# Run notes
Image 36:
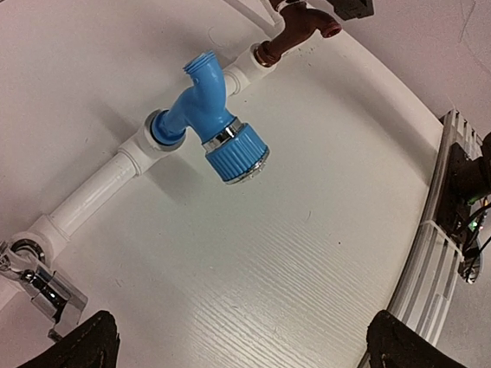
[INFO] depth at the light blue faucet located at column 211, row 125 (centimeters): 18.3
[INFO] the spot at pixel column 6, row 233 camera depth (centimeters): 20.7
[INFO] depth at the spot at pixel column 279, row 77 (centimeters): 38.1
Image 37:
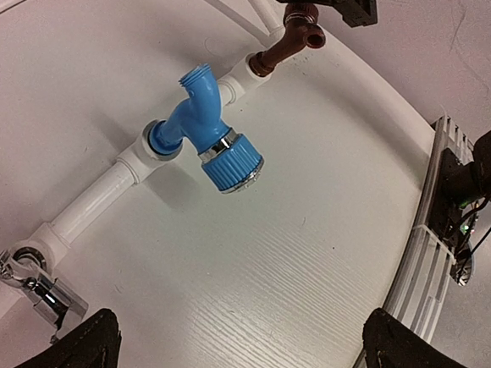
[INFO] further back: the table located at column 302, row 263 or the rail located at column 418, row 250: rail
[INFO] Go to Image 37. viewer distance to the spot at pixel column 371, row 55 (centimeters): 50.6
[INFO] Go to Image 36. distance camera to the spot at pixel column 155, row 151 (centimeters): 25.4
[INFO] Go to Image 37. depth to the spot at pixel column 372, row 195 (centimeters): 36.7
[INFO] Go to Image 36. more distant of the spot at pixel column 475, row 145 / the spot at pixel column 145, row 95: spot at pixel column 475, row 145
